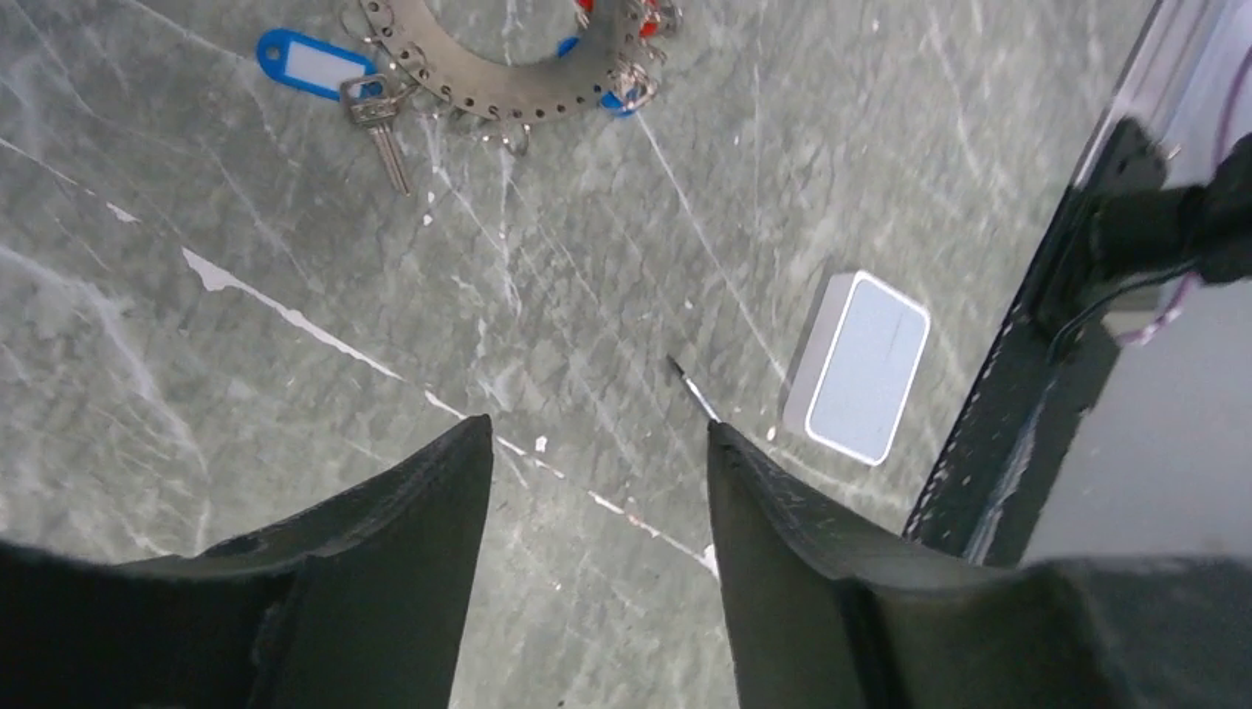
**If one were laid flat on top of the other, which could end up completely hidden from above, the blue tag at pixel (301, 62) or the grey box at pixel (871, 325)?**
The blue tag.

**With only a small cloth at hand, which would be harder to cover completely, the grey box at pixel (871, 325) or the blue tag at pixel (301, 62)?**
The grey box.

